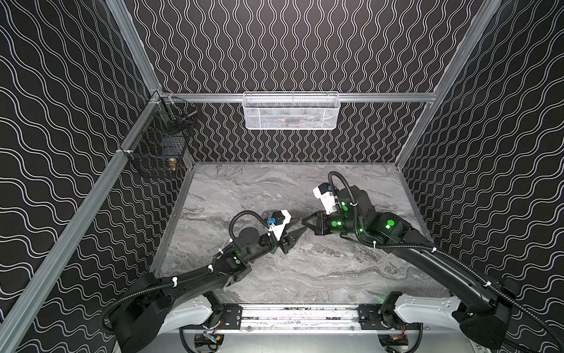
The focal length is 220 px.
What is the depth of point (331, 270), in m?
0.862
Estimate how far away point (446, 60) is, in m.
0.848
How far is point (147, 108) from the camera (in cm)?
86.9
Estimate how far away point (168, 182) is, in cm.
104.2
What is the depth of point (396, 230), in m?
0.485
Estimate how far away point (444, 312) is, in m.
0.501
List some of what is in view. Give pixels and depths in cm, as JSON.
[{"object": "aluminium base rail", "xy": [273, 317], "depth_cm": 77.1}, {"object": "aluminium back crossbar", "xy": [165, 96], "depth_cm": 92.2}, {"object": "aluminium left side rail", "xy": [89, 201], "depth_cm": 59.2}]
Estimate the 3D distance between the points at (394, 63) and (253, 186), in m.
0.807
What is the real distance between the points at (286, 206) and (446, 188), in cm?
67.5
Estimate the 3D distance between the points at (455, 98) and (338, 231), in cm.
74.7
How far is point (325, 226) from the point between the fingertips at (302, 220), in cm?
10.4
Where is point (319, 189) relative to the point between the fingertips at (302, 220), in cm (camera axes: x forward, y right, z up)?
-4.8, 4.7, 9.7
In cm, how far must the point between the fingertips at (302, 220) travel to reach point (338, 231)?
13.6
